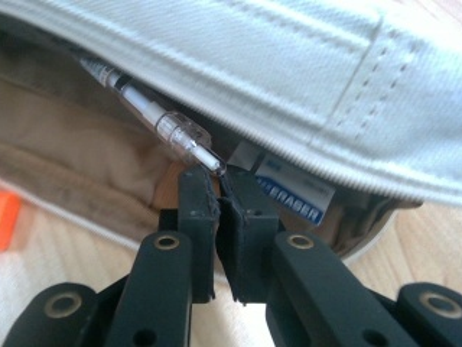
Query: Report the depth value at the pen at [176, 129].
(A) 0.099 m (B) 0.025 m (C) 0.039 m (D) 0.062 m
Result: A
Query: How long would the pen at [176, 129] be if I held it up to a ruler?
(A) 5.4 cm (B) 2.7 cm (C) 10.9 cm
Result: A
